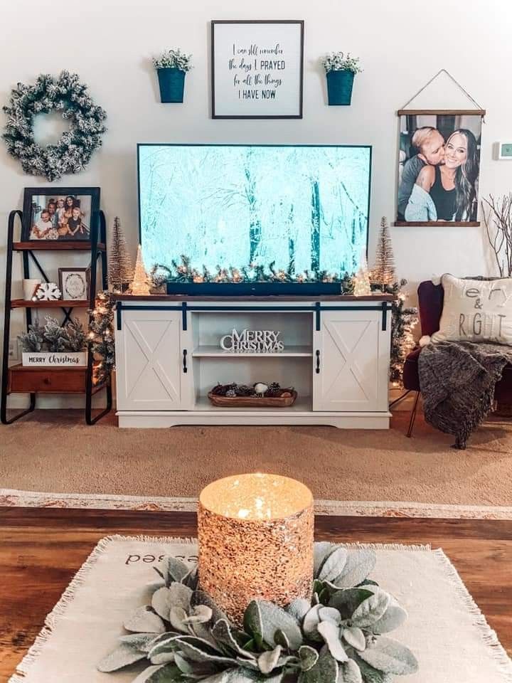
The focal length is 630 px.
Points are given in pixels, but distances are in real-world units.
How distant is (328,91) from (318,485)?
2.43 metres

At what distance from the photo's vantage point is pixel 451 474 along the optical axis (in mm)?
2838

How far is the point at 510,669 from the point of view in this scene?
65 cm

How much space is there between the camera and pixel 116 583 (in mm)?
836

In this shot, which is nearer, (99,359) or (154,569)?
(154,569)

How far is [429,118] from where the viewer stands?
3.85 metres

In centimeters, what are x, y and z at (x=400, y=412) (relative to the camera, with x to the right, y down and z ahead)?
(91, 45, 400)

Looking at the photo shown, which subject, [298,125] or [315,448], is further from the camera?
[298,125]

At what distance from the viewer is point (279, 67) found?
3.85m

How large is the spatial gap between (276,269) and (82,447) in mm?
1531

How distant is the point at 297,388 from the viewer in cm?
406

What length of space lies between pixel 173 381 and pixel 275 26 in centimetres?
222

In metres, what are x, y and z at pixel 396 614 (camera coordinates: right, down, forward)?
(0.15, 0.30, 0.68)

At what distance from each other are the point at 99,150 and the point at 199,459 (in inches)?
83.1

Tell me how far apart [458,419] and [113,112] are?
2.74 metres

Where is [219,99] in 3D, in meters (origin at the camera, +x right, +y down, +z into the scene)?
(-0.23, -1.49, 3.89)

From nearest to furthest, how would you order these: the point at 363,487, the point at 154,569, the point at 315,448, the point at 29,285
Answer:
the point at 154,569
the point at 363,487
the point at 315,448
the point at 29,285

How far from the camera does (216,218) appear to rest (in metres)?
3.84

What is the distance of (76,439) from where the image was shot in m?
3.40

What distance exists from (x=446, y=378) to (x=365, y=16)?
225 cm

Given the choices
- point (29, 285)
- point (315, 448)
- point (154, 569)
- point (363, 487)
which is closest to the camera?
point (154, 569)

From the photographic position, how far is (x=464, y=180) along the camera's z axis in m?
3.89

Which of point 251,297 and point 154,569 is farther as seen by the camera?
point 251,297
